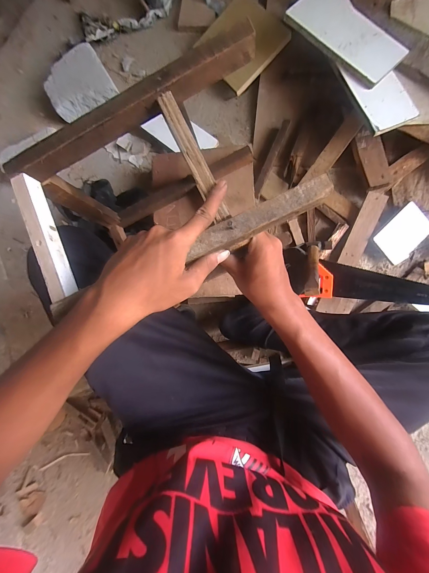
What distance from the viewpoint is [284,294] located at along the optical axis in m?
0.311

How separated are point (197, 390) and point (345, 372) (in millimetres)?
221

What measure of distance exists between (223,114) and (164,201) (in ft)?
1.445

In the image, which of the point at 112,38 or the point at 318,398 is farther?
the point at 112,38

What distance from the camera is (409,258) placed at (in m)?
0.680

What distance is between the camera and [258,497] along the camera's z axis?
242 millimetres

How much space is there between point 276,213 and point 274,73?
699 millimetres

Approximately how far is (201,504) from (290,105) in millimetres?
887

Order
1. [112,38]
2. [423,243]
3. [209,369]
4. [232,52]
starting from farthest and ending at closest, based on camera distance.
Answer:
[112,38], [423,243], [209,369], [232,52]

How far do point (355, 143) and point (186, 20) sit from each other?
2.160 ft

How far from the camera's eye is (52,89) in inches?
30.43

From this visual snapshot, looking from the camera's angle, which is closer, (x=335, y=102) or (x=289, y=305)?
(x=289, y=305)

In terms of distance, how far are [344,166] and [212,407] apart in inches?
27.58

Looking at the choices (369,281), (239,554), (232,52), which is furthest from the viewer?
(369,281)

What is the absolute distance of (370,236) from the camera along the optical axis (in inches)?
25.19

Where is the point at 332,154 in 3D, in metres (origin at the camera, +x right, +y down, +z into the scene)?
(0.318, -0.355, 0.651)

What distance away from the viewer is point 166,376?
38.2 cm

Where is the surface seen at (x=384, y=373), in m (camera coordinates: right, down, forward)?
(0.299, 0.152, 0.424)

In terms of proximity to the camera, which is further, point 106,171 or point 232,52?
point 106,171

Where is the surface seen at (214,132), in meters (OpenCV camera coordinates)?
(0.001, -0.472, 0.743)

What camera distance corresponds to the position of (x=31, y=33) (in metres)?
0.852

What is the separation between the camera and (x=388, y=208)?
663 mm

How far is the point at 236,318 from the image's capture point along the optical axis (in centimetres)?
59.1
